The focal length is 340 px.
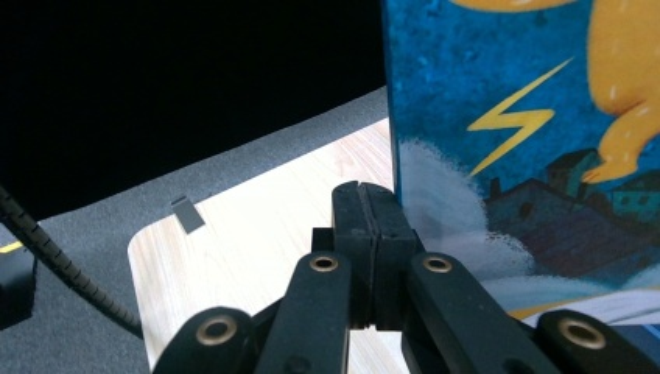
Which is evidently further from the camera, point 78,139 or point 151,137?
point 151,137

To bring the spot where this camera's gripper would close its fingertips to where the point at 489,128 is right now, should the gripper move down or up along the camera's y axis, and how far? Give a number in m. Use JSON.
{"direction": "up", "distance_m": 0.022}

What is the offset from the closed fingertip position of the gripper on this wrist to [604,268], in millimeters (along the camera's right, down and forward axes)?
(92, 23, 10)

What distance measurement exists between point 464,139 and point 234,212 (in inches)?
12.36

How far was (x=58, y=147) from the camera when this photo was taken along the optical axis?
98.4 centimetres

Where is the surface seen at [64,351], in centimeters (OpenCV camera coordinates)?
(-73.1, 45.5, 92.7)

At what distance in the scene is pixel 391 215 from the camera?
91 mm

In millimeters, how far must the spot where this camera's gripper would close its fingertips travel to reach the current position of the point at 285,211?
258

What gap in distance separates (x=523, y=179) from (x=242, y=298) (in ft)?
0.845

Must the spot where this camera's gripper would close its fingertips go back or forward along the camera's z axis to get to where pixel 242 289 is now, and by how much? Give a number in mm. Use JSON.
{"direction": "forward", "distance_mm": 192}

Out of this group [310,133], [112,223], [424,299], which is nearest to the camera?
[424,299]

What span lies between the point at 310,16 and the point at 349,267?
1.188 meters

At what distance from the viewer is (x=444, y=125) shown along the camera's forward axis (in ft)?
0.288

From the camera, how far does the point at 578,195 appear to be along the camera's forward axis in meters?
0.102

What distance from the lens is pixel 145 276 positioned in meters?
0.322

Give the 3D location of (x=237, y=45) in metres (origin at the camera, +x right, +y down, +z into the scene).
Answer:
(-0.284, -0.434, 1.041)

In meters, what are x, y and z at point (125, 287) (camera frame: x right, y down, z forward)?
(-0.637, 0.315, 1.048)

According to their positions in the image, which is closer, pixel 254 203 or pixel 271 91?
pixel 254 203

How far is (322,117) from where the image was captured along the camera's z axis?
1.558 meters

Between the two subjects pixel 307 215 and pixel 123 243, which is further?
pixel 123 243

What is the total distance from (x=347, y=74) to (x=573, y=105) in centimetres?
133.4

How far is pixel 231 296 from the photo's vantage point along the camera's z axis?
30.0 cm

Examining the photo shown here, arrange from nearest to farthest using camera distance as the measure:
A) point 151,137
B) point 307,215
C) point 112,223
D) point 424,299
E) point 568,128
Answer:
1. point 424,299
2. point 568,128
3. point 307,215
4. point 151,137
5. point 112,223

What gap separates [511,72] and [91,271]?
4.397 feet

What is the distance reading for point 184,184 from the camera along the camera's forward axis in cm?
133.5

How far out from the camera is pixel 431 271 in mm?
70

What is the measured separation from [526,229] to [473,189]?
0.095ft
